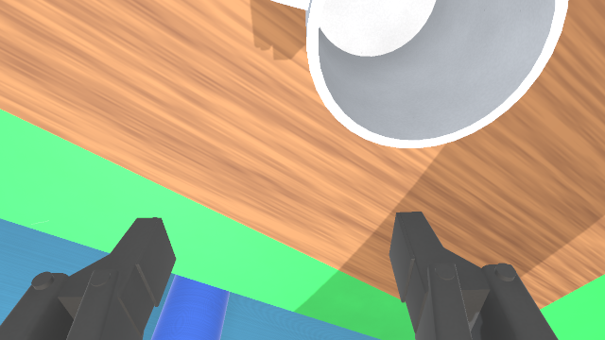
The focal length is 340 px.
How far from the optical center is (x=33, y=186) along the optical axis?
0.773 ft

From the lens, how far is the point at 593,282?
0.957ft

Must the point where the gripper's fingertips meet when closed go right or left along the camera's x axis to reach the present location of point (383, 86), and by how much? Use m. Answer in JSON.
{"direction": "right", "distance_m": 0.042}

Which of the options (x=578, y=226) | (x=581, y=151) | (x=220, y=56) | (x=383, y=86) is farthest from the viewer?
(x=578, y=226)

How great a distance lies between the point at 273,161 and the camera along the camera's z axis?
22.3cm

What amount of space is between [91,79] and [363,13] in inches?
5.99

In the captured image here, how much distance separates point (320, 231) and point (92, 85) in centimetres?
17.5

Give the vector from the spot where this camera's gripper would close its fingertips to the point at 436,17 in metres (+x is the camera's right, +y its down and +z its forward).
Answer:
(0.070, -0.095, 0.047)

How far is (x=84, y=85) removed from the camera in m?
0.194

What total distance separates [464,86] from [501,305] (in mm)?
73

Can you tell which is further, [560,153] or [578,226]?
[578,226]

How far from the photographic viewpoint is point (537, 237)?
261 millimetres

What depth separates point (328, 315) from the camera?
1.049 feet

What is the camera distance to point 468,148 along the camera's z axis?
217mm

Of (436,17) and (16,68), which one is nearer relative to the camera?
(436,17)

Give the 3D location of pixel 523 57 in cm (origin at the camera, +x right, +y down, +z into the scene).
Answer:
(6.3, -3.2, 9.9)

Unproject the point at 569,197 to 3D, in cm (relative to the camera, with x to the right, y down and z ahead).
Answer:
(18.6, 1.9, 23.9)

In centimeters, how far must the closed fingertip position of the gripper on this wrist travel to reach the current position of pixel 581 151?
21.3

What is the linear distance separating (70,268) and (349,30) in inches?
21.15

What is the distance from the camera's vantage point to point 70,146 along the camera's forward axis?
0.217 metres

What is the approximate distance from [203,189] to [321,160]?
0.276ft

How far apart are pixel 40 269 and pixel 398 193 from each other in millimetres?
515

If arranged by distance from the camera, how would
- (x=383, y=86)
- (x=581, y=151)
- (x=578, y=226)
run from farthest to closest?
(x=578, y=226), (x=581, y=151), (x=383, y=86)

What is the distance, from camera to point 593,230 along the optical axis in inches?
10.13

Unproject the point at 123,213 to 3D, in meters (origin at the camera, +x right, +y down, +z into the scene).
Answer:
(-0.129, 0.031, 0.249)

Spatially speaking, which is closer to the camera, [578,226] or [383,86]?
[383,86]
